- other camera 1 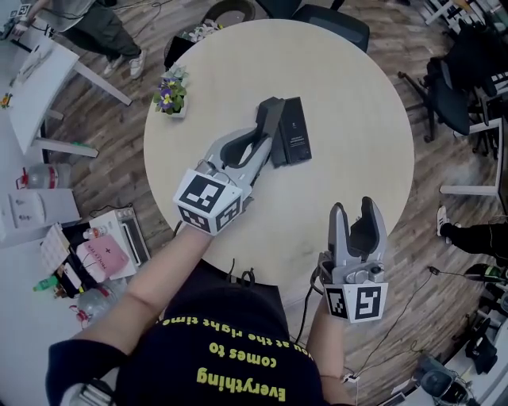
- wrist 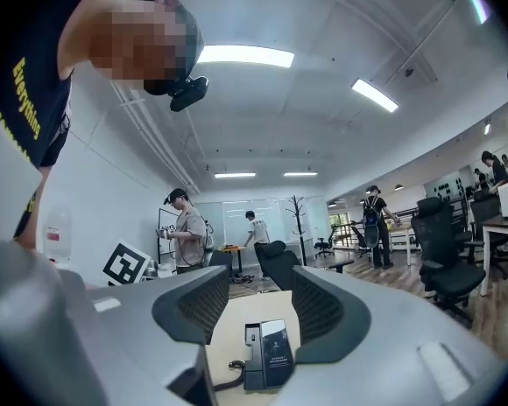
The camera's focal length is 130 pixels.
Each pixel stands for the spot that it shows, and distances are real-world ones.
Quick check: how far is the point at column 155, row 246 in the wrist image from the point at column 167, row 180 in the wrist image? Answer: The distance is about 5.9ft.
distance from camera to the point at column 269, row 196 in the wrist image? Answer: The camera is 16.5ft from the point at column 269, row 196 in the wrist image.
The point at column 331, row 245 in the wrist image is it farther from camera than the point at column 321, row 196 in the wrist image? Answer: no
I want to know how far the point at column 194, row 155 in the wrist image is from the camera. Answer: Its depth is about 13.1ft.
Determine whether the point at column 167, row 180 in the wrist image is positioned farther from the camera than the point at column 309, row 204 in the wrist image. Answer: no
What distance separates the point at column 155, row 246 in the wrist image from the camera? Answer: Its depth is about 7.9ft.
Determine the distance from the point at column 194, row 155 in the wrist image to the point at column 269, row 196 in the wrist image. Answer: About 9.8ft apart.
